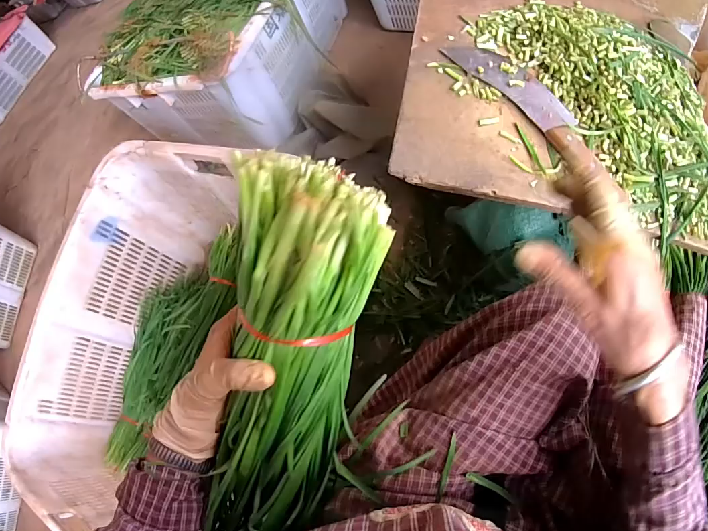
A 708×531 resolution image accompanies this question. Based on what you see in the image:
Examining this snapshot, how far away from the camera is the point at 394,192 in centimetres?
87.2

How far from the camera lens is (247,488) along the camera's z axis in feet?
0.984

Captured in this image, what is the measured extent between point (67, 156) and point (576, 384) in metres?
1.737

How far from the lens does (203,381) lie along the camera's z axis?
0.935 ft

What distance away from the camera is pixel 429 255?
0.793m

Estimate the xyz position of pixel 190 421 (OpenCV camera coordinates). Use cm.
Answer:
(-13.0, 12.7, 29.8)

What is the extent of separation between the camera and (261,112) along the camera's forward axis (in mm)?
798

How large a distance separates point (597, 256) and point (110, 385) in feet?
2.876

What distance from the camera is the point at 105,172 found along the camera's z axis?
2.119 feet

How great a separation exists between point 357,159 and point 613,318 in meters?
0.722

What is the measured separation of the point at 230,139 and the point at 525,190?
0.701 metres

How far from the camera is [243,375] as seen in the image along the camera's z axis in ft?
0.875

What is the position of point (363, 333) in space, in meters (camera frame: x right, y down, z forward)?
(0.020, 0.130, 0.792)

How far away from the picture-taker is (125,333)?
0.764 meters

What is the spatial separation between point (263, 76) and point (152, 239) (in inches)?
16.74

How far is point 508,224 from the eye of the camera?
0.534 metres

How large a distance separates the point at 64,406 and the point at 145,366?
203mm

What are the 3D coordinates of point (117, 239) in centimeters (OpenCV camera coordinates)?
(-46.0, -5.5, 71.2)
